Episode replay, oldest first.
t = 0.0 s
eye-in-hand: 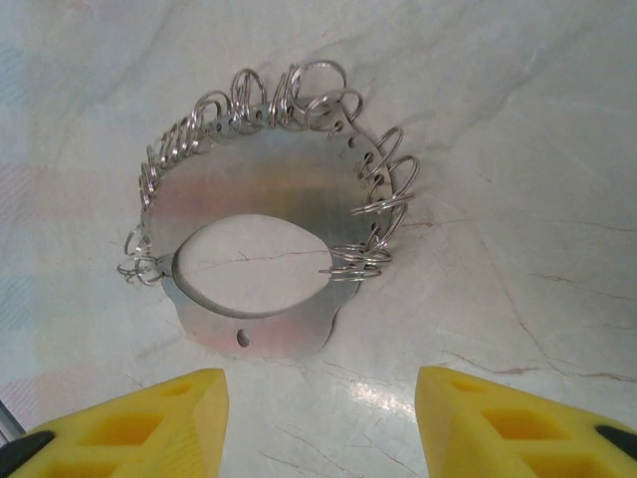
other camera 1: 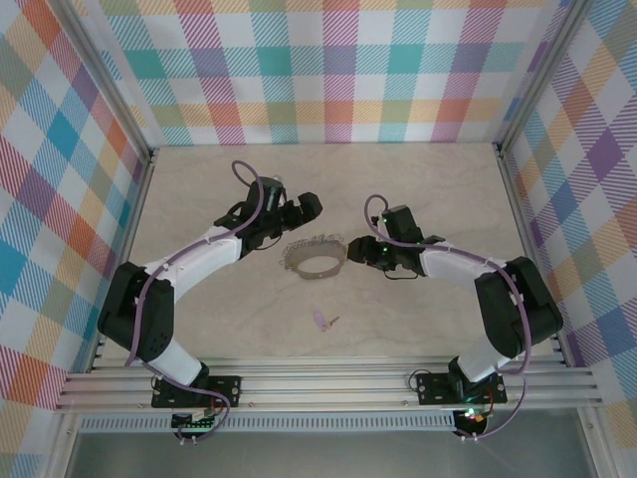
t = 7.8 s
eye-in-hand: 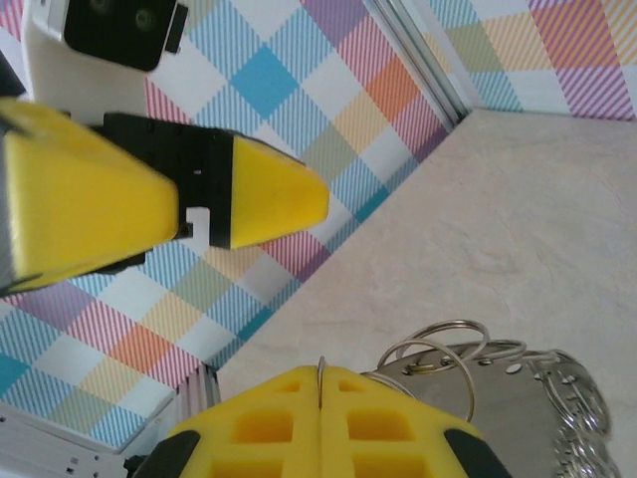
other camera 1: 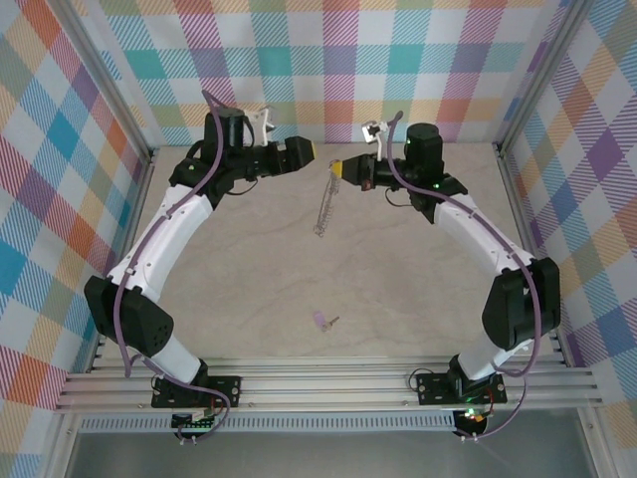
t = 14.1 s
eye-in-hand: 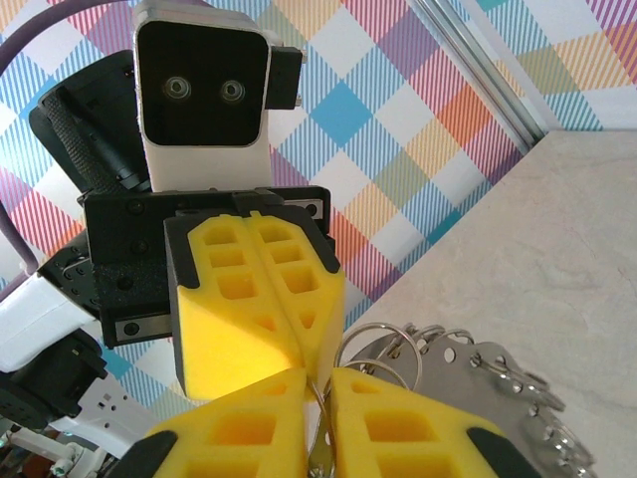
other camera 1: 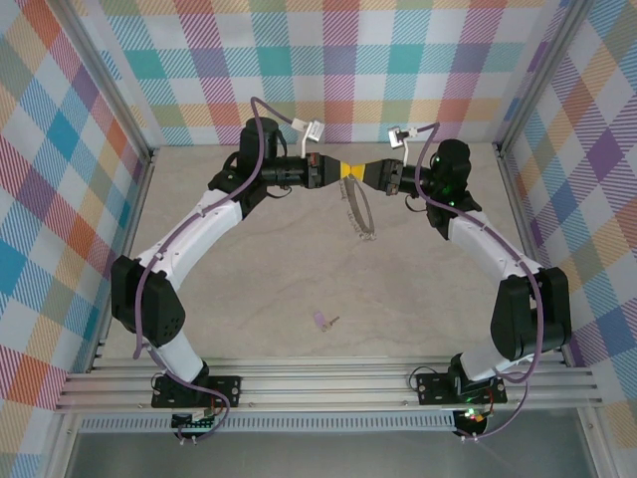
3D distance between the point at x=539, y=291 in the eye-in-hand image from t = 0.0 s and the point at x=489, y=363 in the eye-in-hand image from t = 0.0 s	29 millimetres.
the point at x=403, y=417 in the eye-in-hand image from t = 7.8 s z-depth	69 millimetres.
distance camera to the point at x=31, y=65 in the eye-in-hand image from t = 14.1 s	637 millimetres.
